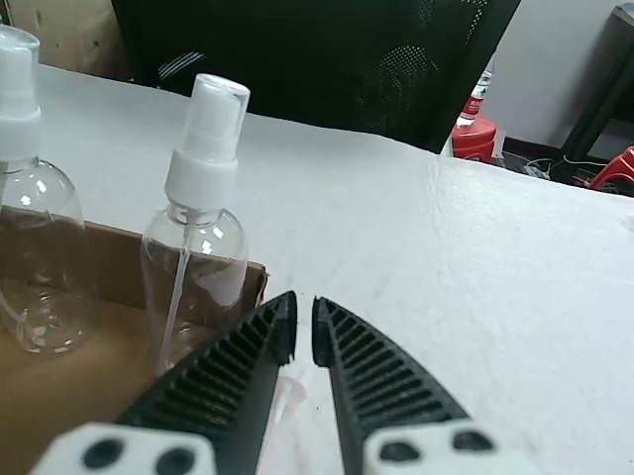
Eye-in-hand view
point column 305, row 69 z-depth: 0.531 metres
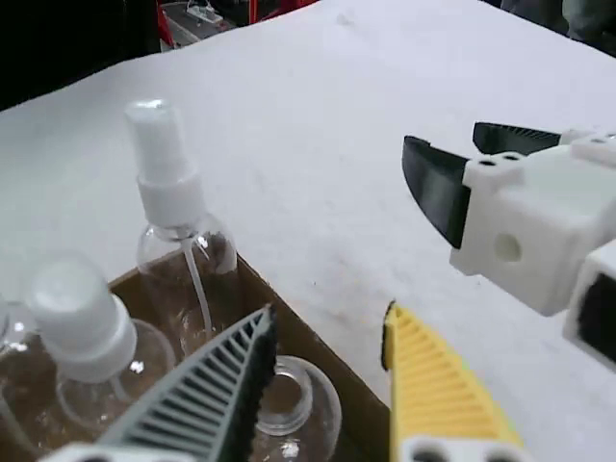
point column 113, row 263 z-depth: 0.287 metres
